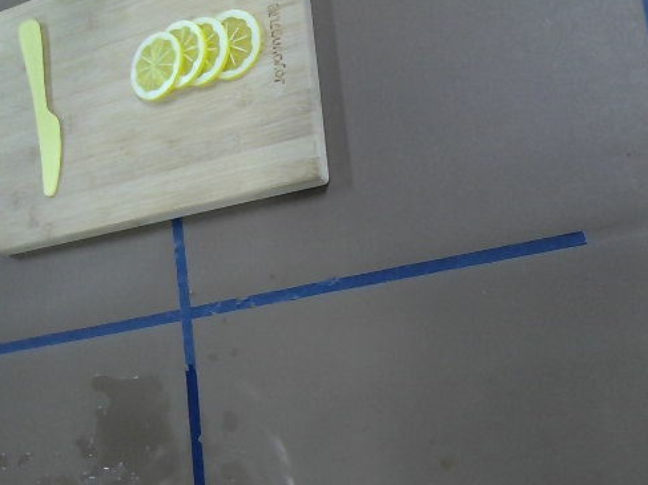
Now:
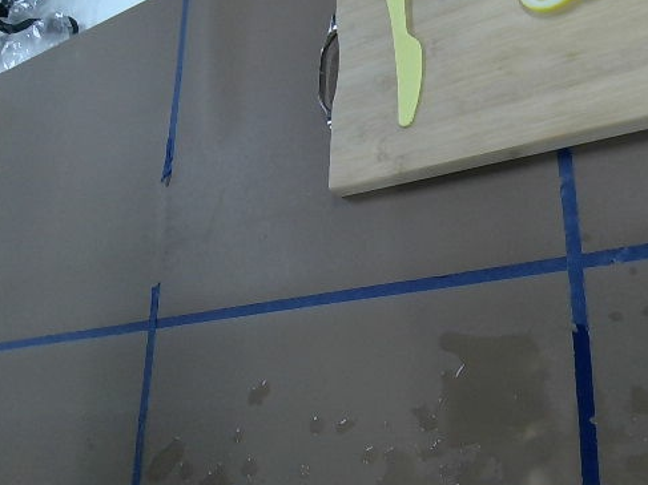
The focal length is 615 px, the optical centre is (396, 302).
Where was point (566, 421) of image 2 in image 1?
[183, 441]
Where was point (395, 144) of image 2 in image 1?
[43, 212]
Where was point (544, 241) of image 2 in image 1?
[164, 296]
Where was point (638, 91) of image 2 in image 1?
[217, 177]
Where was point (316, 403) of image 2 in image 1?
[0, 441]
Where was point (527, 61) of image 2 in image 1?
[140, 144]
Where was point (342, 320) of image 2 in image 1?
[16, 368]
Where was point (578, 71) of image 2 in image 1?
[176, 156]
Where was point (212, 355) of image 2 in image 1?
out of view
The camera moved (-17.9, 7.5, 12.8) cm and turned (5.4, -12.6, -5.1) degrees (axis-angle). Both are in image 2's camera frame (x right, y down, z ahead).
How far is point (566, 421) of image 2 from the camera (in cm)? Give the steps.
In image 1: (183, 441)
Lens distortion: small
Corrected for the turn = (183, 441) rotated by (-5.4, 12.6, 5.1) degrees = (309, 481)
Disparity in x = 309 - 566 = -257 px
Pixels from centre = 309 - 396 = -87 px
Depth = (focal length * move right - pixels from centre * move ahead) / disparity = (615 * (-17.9) - (-87) * 12.8) / (-257) = (-11008.5 - (-1113.6)) / (-257) = -9894.9 / (-257) = 38.5 cm
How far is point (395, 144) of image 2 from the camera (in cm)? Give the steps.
In image 1: (43, 212)
Lens distortion: small
Corrected for the turn = (43, 212) rotated by (-5.4, 12.6, 5.1) degrees = (213, 254)
Disparity in x = 213 - 395 = -182 px
Pixels from centre = 213 - 396 = -183 px
Depth = (focal length * move right - pixels from centre * move ahead) / disparity = (615 * (-17.9) - (-183) * 12.8) / (-182) = (-11008.5 - (-2342.4)) / (-182) = -8666.1 / (-182) = 47.6 cm
